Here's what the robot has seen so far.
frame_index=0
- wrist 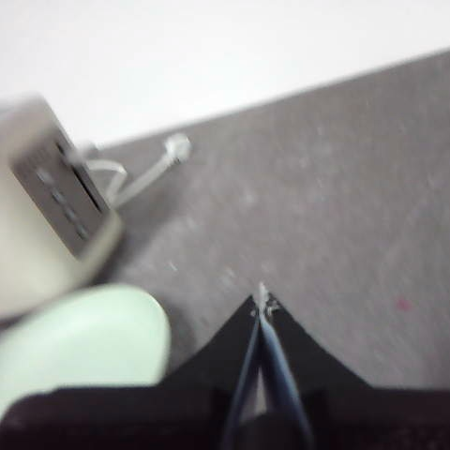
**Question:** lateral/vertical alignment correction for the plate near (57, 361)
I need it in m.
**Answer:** left: 0.177 / down: 0.173

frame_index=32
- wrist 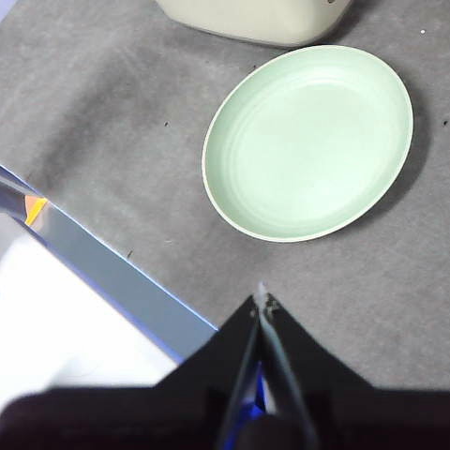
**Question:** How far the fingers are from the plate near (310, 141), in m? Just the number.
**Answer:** 0.288

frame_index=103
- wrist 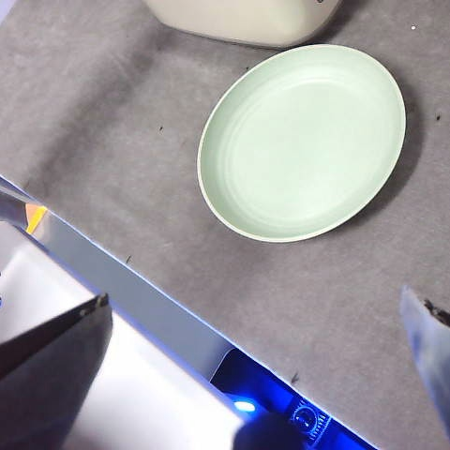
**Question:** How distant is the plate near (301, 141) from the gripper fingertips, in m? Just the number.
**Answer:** 0.290

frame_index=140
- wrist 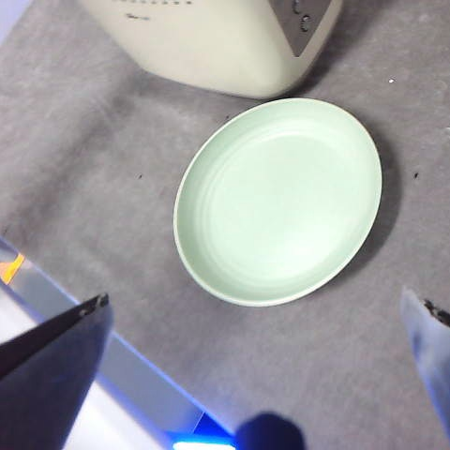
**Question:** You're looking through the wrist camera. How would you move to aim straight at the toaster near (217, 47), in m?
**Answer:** left: 0.038 / up: 0.082

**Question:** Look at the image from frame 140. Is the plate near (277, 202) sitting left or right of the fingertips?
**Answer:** right

